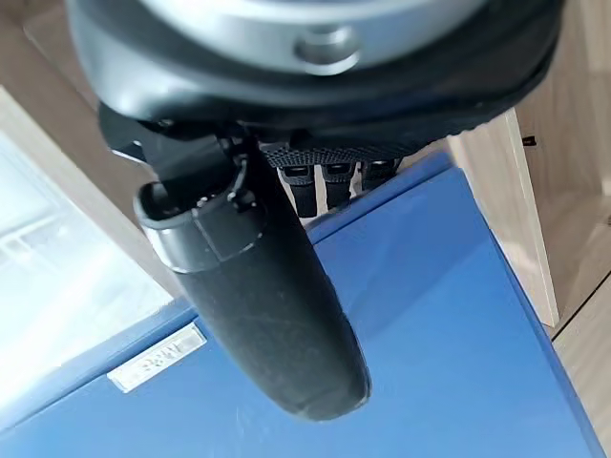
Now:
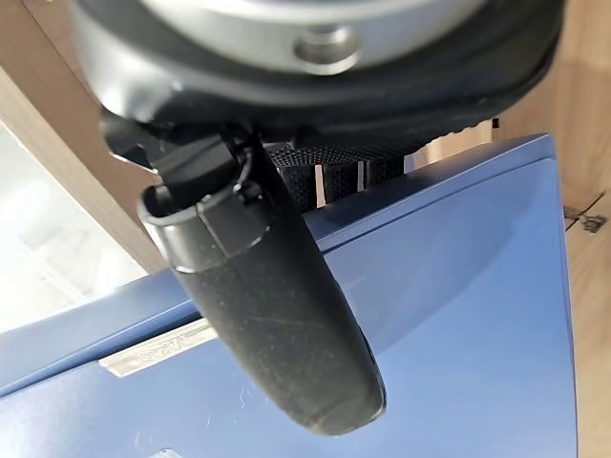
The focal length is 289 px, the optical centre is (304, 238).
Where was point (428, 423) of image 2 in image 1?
out of view
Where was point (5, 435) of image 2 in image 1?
out of view
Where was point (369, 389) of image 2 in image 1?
on the gripper
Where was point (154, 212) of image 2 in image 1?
on the gripper
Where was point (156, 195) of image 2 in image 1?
on the gripper
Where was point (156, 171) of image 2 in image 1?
on the gripper
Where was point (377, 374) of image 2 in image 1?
on the gripper
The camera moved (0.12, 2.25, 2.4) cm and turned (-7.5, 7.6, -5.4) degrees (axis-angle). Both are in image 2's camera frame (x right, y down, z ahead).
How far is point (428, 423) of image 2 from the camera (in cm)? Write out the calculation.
In image 1: out of view, so can't triangulate
Depth by eye ≈ 13.8 cm
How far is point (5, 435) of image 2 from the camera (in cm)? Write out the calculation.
In image 1: out of view, so can't triangulate
Depth by eye ≈ 9.8 cm
